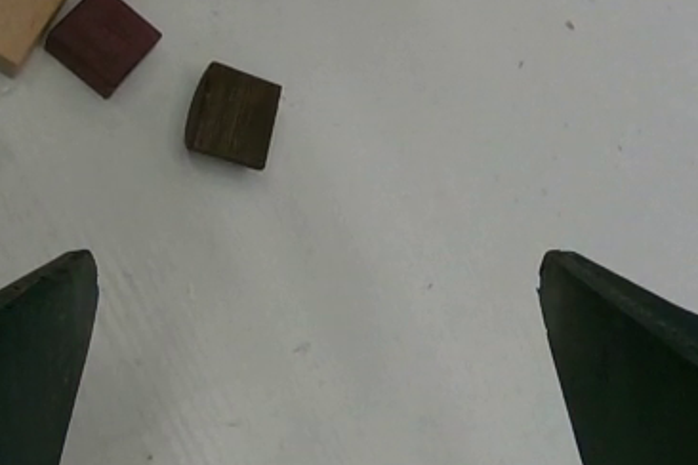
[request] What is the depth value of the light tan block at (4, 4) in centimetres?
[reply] Roughly 25.1 cm
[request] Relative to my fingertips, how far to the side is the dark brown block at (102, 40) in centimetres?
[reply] Left: 8.0 cm
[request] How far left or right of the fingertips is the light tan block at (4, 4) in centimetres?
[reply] Left: 10.9 cm
